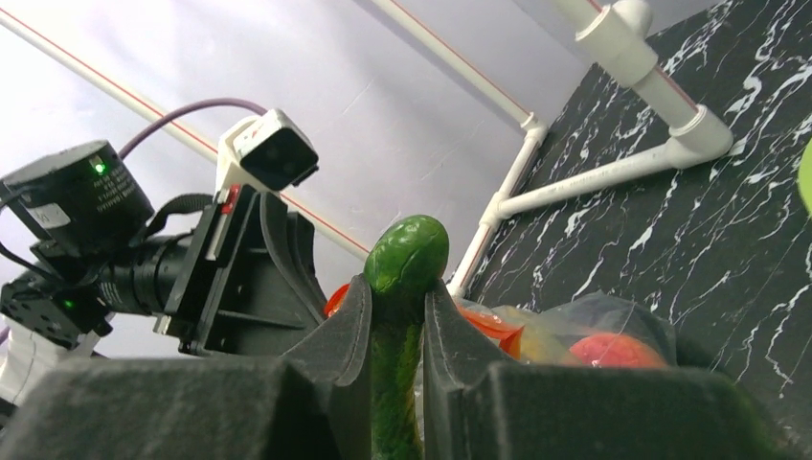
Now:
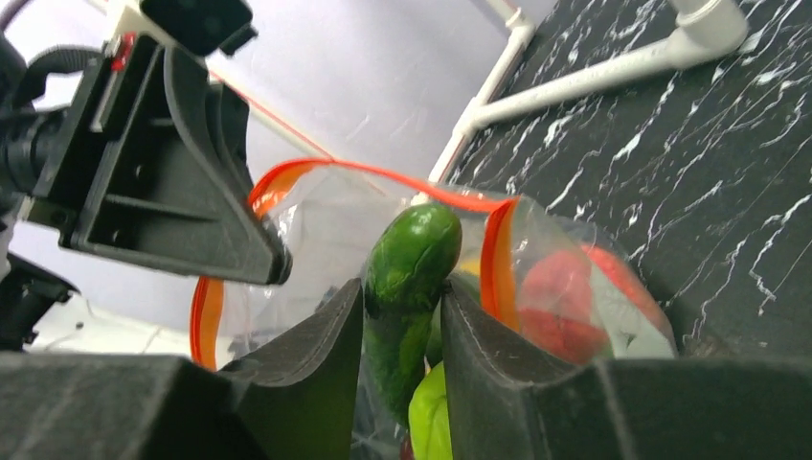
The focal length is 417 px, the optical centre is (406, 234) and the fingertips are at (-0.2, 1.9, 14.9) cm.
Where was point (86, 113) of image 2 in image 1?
[204, 247]
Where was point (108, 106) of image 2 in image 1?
[220, 241]
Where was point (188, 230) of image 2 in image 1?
[279, 336]
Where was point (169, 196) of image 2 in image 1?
[263, 309]
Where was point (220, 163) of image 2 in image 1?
[301, 280]
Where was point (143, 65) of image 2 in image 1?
[244, 208]
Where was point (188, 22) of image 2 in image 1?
[272, 169]
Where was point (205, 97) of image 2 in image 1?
[286, 226]
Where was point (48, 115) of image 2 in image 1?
[167, 244]
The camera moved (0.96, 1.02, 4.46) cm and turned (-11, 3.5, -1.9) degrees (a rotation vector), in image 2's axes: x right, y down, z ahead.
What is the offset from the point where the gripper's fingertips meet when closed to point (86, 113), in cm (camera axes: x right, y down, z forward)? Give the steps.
In image 1: (204, 247)
Lens distortion: small
Corrected for the turn = (204, 247) rotated by (11, -3.5, 1.9) degrees = (169, 158)
Shift in x = 169 − 86 = 83 px
Pixels from centre = 169 − 406 = -237 px
Depth = (focal length × move right − pixels from centre × move ahead) / shift = (417 × 0.96 − (-237) × 4.46) / 83 = (400.32 − (-1057.02)) / 83 = 1457.34 / 83 = 17.6 cm
Right of the camera ≈ -13.7 cm
Down from the camera ≈ -5.2 cm
From the fingertips = (right, down, depth) − fingertips = (-13.7, -5.2, 17.6) − (-0.2, 1.9, 14.9) = (-13.5, -7.1, 2.7) cm
Would closing now pinch that exact spot? no
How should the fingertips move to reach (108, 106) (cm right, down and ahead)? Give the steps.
In image 1: (220, 241)
Lens distortion: small
Corrected for the turn = (220, 241) rotated by (11, -3.5, 1.9) degrees = (186, 152)
Shift in x = 186 − 108 = 78 px
Pixels from centre = 186 − 406 = -220 px
Depth = (focal length × move right − pixels from centre × move ahead) / shift = (417 × 0.96 − (-220) × 4.46) / 78 = (400.32 − (-981.2)) / 78 = 1381.52 / 78 = 17.7 cm
Right of the camera ≈ -12.9 cm
Down from the camera ≈ -5.5 cm
From the fingertips = (right, down, depth) − fingertips = (-12.9, -5.5, 17.7) − (-0.2, 1.9, 14.9) = (-12.7, -7.4, 2.8) cm
Would closing now pinch that exact spot? no
